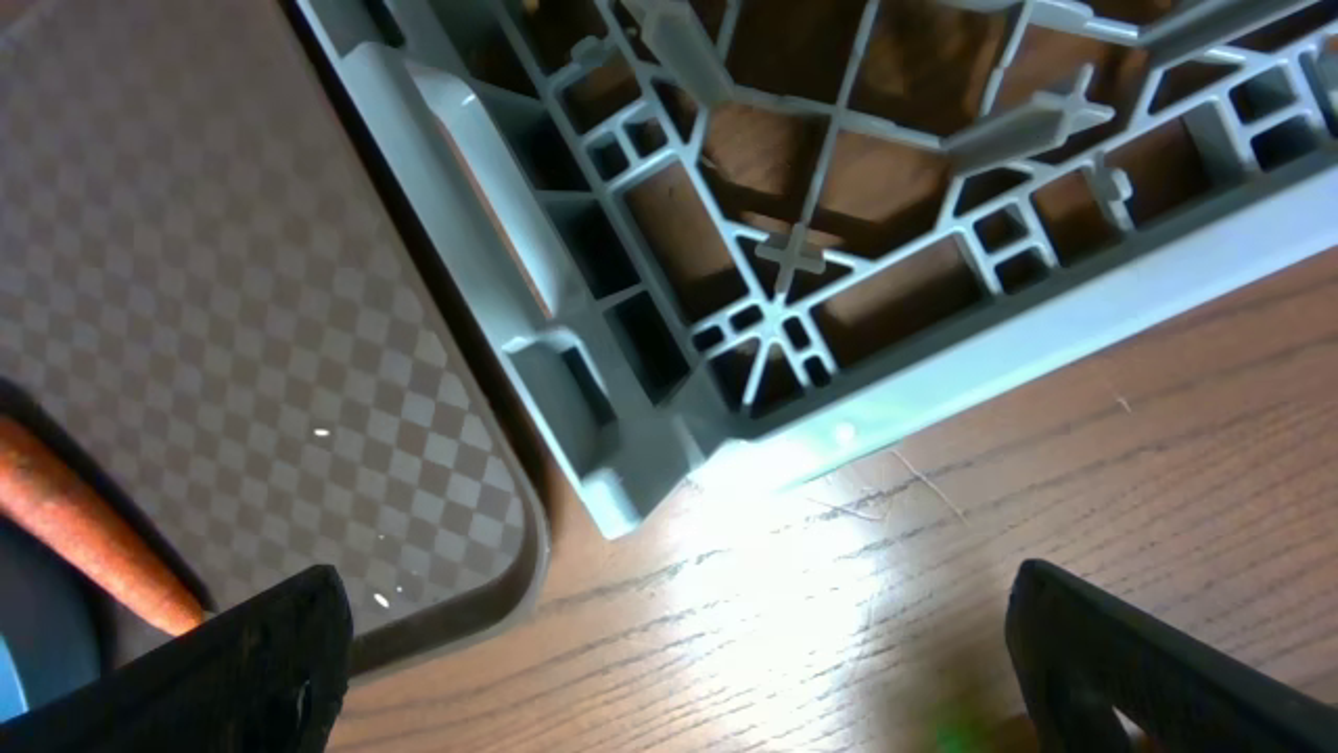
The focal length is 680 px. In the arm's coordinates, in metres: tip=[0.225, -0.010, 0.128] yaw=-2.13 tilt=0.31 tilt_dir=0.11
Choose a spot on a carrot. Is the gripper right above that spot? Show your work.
Carrot: at (53, 505)
Spot straight below the gripper: (741, 414)
Gap right in the picture ~ -0.281 m
Gap up in the picture ~ -0.056 m
Picture right, in the arm's axes = (cos(yaw), sin(yaw)) = (cos(-2.13), sin(-2.13)) = (-0.531, -0.848)
Picture up, in the arm's axes = (-sin(yaw), cos(yaw)) = (0.848, -0.531)
Move = gap right * picture right + gap up * picture up = -0.281 * (-0.531, -0.848) + (-0.056) * (0.848, -0.531) = (0.102, 0.268) m
Goal = tip + move = (0.225, -0.010) + (0.102, 0.268) = (0.327, 0.258) m
Distance to move = sqrt(0.102**2 + 0.268**2) = 0.287 m
Lined up (within 0.02 m)? 0.287 >= 0.02, so no
